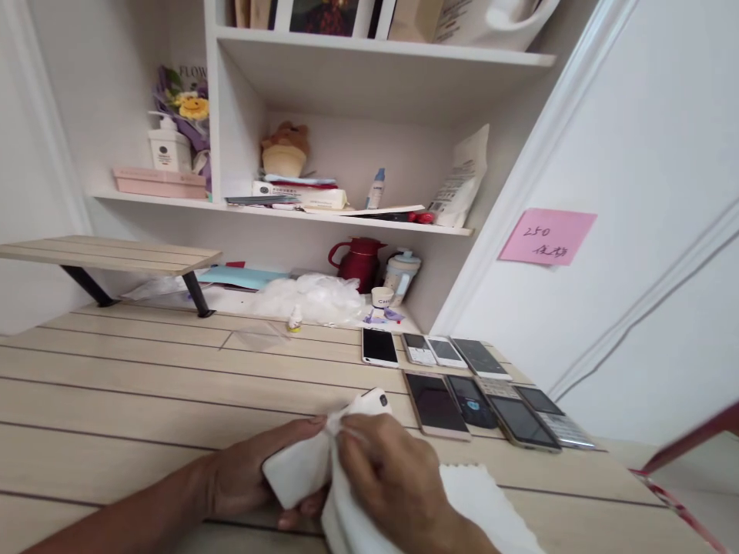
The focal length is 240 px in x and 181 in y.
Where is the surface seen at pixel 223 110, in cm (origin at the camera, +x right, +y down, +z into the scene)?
(-26.9, -41.7, 40.1)

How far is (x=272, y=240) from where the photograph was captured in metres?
0.861

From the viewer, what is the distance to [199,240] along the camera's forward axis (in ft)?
2.746

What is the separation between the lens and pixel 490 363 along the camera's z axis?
58.7 cm

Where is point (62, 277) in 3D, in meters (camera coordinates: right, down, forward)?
(-0.906, 0.006, 0.551)

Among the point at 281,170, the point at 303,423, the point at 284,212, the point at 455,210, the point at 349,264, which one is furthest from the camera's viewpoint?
the point at 349,264

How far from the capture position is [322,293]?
2.247 feet

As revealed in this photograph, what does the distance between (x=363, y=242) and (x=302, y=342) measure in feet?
1.545

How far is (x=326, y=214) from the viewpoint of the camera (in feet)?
1.698

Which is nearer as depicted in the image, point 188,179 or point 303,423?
point 303,423

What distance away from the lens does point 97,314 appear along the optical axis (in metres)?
0.455

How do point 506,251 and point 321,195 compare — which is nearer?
point 506,251

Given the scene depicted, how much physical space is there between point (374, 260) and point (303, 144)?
0.506 meters

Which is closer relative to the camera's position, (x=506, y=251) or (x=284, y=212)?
(x=284, y=212)

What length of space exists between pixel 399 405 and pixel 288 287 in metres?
0.461

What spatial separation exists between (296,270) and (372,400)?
0.708 metres

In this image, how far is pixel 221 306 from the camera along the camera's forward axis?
600 millimetres

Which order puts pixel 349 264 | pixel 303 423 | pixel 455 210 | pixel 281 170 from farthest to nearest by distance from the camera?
pixel 349 264 > pixel 281 170 > pixel 455 210 > pixel 303 423

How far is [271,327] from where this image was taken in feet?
1.773

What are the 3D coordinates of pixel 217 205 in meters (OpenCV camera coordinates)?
(-0.323, -0.203, 0.464)

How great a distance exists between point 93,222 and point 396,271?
2.595 feet

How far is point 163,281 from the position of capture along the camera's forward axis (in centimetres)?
60.5

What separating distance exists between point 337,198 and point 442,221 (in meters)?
0.296
